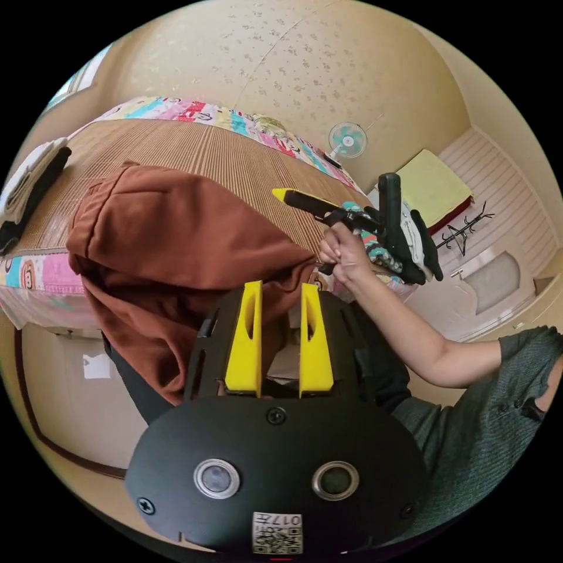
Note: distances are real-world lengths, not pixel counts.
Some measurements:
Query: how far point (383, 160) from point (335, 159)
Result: 95.8 centimeters
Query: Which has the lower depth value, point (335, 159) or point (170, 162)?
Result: point (170, 162)
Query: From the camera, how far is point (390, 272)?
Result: 79.1 centimeters
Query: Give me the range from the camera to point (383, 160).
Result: 171.1 centimeters
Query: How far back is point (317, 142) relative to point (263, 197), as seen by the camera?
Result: 94.4 centimeters
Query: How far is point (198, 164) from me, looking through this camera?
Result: 41.6 centimeters
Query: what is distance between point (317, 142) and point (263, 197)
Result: 171.7 centimeters
